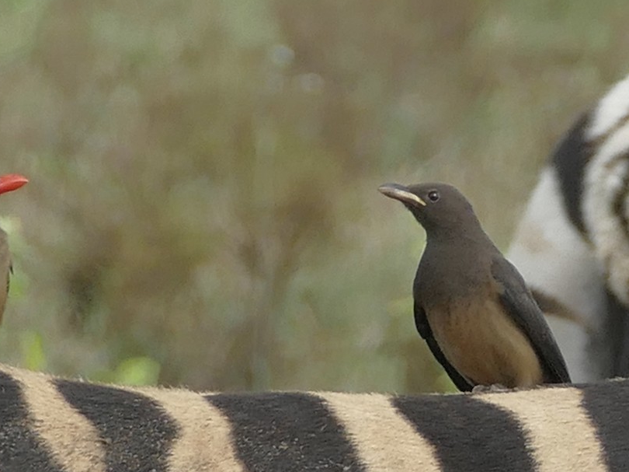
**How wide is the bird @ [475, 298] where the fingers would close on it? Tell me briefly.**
It's about 8 cm across.

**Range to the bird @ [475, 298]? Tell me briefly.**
Approximately 150 cm.

